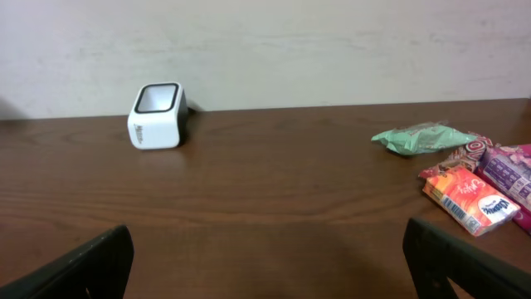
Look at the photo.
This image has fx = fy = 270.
left or right to line up w/ the orange pack?
A: left
B: right
Answer: B
How far sideways must you move the gripper to be aligned with the green packet?
A: 9.6 inches to the left
B: 9.6 inches to the right
Answer: B
The green packet: how far in front of the fingers, along the direction the hand points?
A: 57.2 inches
B: 26.1 inches
C: 125.5 inches
D: 11.9 inches
Answer: D
Looking down the gripper's axis, how far ahead of the tips is the orange pack?
A: 6.6 inches
B: 3.5 inches
C: 1.9 inches
Answer: A
